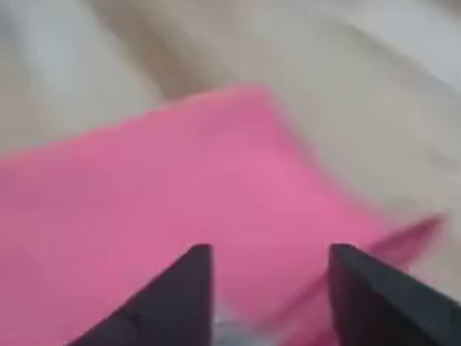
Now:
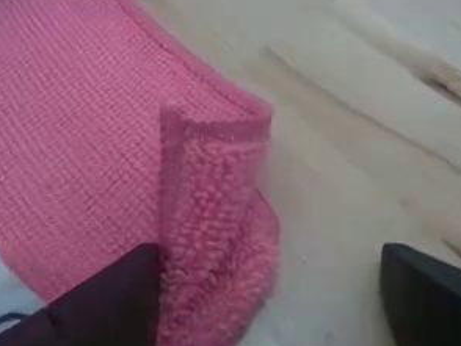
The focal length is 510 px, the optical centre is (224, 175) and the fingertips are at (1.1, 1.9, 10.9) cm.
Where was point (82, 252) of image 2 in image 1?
[278, 296]
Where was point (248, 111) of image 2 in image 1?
[406, 223]
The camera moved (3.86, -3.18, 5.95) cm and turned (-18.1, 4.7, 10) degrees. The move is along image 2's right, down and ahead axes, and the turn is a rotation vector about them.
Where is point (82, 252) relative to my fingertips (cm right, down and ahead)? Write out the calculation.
Same point in image 1: (278, 296)
Lens distortion: small
Without the rotation = (278, 296) rotated by (18.1, -4.7, -10) degrees = (241, 126)
Shift in x = 241 - 82 = 159 px
Pixels from centre = 241 - 224 = 17 px
Depth = (focal length * move right - pixels from centre * move ahead) / shift = (510 * 3.86 - 17 * 5.95) / 159 = (1968.6 - 101.15) / 159 = 1867.45 / 159 = 11.7 cm
Right of the camera = (x - centre x) * depth / focal length = (82 - 224) * 11.7 / 510 = -3.3 cm
Down from the camera = (y - centre y) * depth / focal length = (252 - 175) * 11.7 / 510 = 1.8 cm
Offset = (right, down, depth) - fingertips = (-3.3, 1.8, 11.7) - (1.1, 1.9, 10.9) = (-4.4, -0.1, 0.8) cm
Between the fingers? maybe
